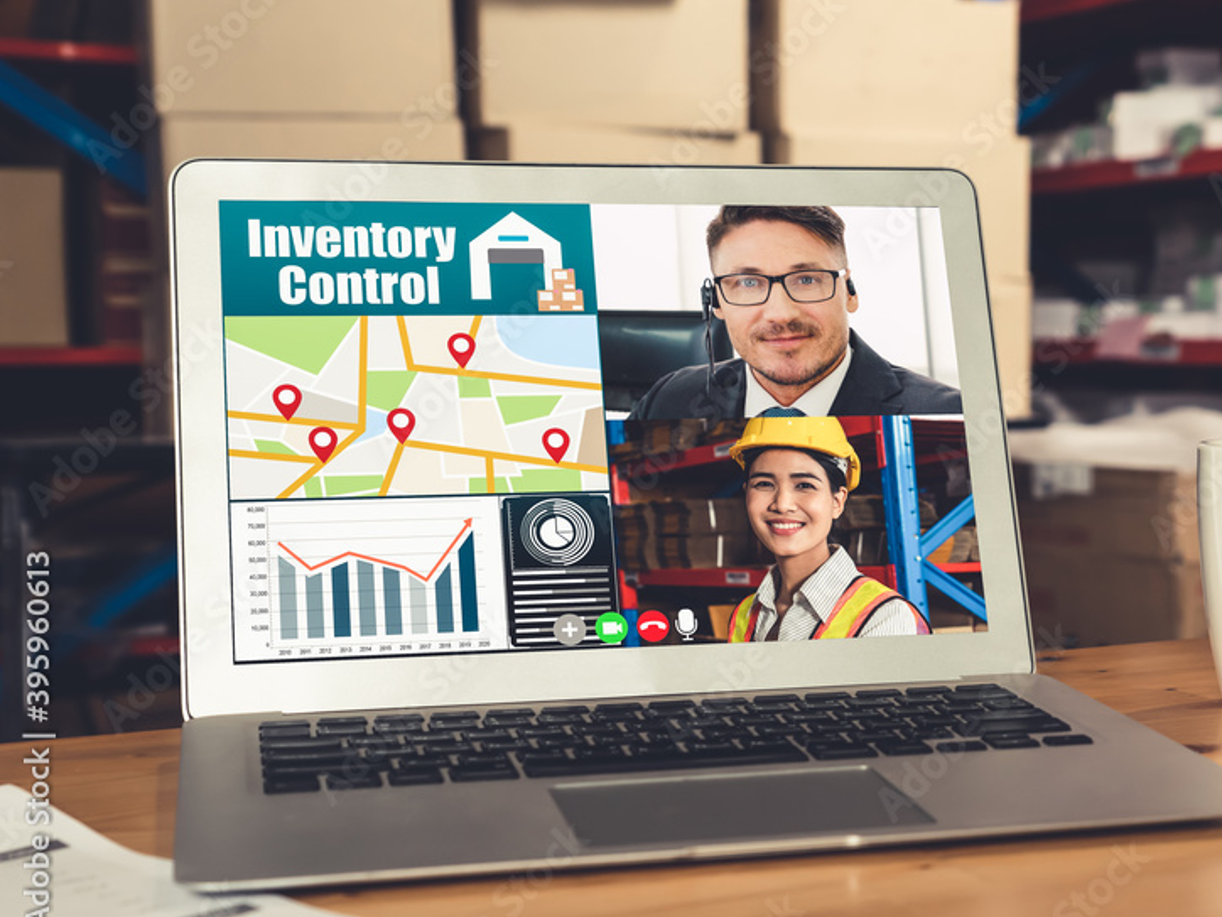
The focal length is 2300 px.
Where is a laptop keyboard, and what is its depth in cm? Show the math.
Pixel: (643, 738)
Edges: (259, 752), (1089, 738)
Apparent span = √((1089 − 259)² + (752 − 738)²) = 830 px
True span ≈ 26.6 cm
Depth = focal length × true span / apparent span = 2300 × 26.6 / 830 = 73.7 cm
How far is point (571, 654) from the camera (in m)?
0.784
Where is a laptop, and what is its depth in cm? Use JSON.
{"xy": [601, 541], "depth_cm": 79.5}
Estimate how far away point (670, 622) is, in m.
0.791
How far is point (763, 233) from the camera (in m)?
0.833
